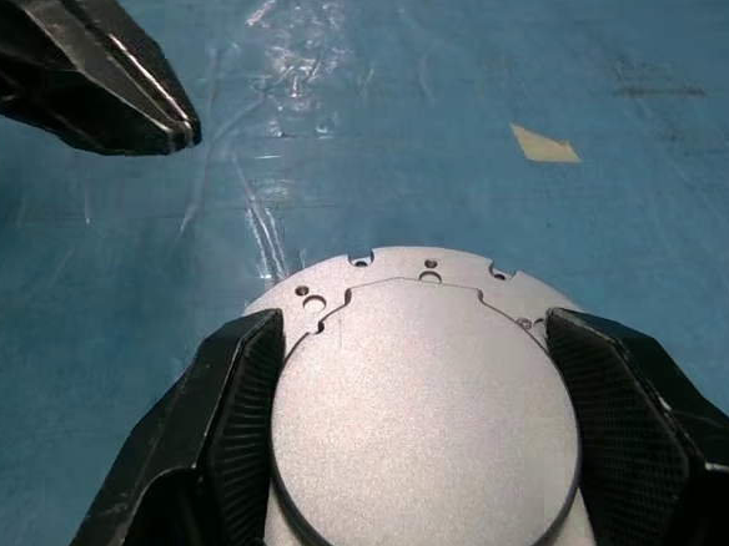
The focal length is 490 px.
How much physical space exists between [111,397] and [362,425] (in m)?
0.09

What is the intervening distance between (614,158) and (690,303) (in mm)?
83

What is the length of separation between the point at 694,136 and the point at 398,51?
0.16 m

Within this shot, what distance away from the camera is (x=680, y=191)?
0.704 feet

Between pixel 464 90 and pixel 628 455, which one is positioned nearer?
pixel 628 455

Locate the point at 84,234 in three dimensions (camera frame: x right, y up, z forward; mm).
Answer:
(-97, 13, 167)

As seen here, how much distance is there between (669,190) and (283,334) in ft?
0.64

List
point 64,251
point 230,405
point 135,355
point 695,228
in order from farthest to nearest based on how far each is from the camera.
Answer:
point 695,228 > point 64,251 > point 135,355 > point 230,405

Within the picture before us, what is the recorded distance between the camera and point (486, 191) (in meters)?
0.20

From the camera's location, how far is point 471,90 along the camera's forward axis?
25.4 centimetres

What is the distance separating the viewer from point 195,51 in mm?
256

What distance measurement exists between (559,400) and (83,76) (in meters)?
0.10

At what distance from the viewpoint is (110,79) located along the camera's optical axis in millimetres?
84

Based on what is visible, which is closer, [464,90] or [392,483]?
[392,483]

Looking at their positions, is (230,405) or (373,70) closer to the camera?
(230,405)

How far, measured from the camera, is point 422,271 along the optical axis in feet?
0.37

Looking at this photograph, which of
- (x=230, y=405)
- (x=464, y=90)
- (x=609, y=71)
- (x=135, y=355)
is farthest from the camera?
(x=609, y=71)

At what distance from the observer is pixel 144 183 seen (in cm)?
18.7

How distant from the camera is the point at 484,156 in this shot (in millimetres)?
218

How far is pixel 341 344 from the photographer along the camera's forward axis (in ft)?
0.30

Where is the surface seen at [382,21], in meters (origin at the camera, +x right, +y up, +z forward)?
(0.011, 0.153, 0.299)

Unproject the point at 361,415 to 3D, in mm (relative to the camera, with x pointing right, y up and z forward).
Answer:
(-1, -24, 82)

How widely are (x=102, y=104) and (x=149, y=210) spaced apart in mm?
99
